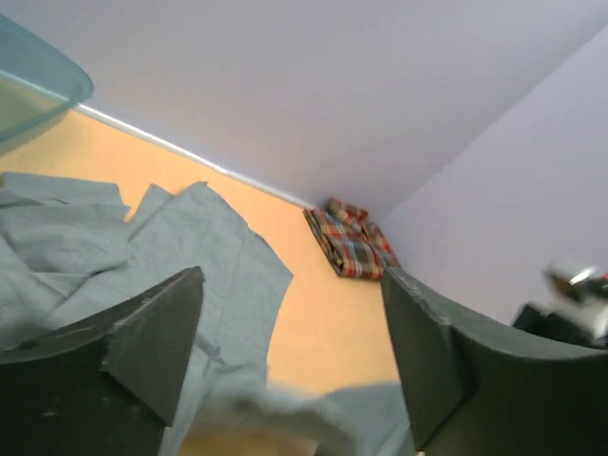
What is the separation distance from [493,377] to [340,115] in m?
0.82

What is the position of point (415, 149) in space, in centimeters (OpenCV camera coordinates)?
(28.6, -22.0, 97.2)

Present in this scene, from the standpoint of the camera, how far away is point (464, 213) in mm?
989

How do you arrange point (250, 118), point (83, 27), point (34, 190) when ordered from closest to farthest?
point (34, 190)
point (83, 27)
point (250, 118)

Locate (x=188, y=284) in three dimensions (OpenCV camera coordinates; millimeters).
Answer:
(-42, 18, 131)

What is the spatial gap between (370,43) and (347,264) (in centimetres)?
46.7

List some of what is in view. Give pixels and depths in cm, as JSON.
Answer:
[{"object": "grey shirt", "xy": [190, 256], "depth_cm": 58.1}]

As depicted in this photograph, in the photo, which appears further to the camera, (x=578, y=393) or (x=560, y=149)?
(x=560, y=149)

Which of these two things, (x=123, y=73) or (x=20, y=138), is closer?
(x=20, y=138)

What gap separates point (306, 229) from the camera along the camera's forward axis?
0.91 meters

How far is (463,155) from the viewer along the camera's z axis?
3.387 feet

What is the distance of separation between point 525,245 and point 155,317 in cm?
93.5

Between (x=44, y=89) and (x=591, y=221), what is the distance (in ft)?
3.47

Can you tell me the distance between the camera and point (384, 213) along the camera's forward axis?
3.750 ft

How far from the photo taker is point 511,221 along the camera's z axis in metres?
0.89

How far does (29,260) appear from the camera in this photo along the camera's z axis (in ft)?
1.35

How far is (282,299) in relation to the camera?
0.67 meters

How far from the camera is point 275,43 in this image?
2.194 feet
